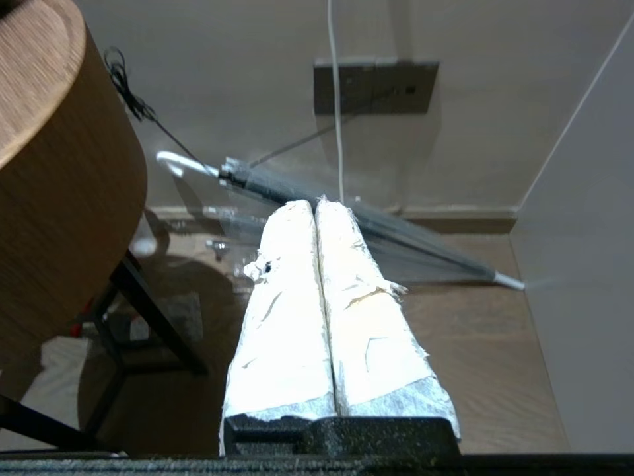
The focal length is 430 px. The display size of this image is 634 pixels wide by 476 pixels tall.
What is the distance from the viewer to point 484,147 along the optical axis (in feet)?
2.482

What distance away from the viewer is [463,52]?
60.0cm

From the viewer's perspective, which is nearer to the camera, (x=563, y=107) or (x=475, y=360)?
(x=563, y=107)

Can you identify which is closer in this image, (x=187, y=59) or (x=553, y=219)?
(x=187, y=59)

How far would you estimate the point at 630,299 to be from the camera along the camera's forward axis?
57.6 centimetres

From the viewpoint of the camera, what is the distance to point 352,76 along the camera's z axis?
62.6 centimetres

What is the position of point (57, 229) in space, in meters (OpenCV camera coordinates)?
(-0.201, -0.006, 0.309)

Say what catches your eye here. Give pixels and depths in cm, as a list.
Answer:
- folded umbrella [416, 242]: 82.2 cm

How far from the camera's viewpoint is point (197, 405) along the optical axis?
2.465 feet

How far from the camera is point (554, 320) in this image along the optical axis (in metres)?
0.764

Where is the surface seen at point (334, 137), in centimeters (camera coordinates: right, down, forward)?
(2.7, -17.1, 72.9)

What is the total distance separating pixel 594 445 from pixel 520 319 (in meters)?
0.237

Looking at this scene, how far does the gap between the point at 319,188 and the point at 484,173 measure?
304mm

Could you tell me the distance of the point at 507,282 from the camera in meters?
0.877

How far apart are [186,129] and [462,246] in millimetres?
612

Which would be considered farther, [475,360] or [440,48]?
[475,360]

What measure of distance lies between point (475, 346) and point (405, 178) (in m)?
0.339

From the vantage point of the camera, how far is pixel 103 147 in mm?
347
